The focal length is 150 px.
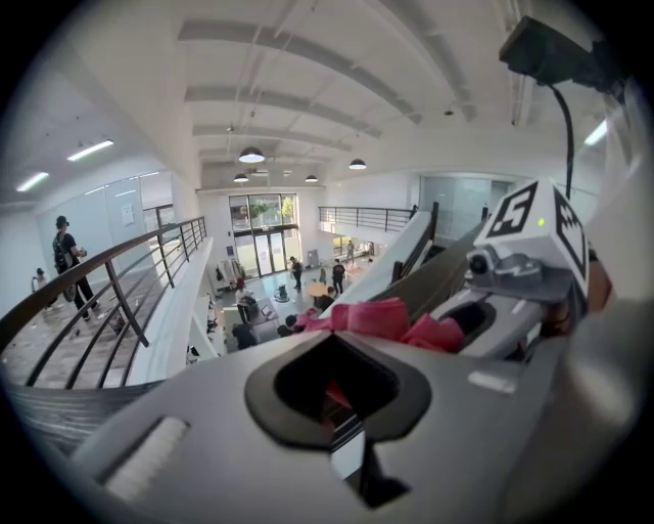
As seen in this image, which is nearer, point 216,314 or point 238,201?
point 216,314

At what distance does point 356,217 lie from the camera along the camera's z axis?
6472mm

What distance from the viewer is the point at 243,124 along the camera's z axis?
3073 millimetres

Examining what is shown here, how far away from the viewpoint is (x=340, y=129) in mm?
4078

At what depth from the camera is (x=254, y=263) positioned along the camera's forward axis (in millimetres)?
7310

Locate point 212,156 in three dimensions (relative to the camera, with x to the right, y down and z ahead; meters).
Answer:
(-4.093, -3.475, 4.075)

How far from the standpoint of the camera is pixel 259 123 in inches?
127.16

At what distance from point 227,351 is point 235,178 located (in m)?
5.47

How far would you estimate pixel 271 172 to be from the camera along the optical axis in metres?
5.14

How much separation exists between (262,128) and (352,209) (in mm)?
4562

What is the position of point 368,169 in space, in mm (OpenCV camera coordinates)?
(1498, -3232, 5280)

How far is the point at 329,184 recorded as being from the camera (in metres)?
7.39

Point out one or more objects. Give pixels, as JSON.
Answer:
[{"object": "thin black cable", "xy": [569, 134]}]

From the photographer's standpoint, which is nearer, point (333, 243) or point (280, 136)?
point (280, 136)

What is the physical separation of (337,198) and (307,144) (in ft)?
9.25

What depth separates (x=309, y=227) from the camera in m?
8.41

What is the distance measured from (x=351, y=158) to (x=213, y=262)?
24.479ft

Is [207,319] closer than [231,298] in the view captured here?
Yes
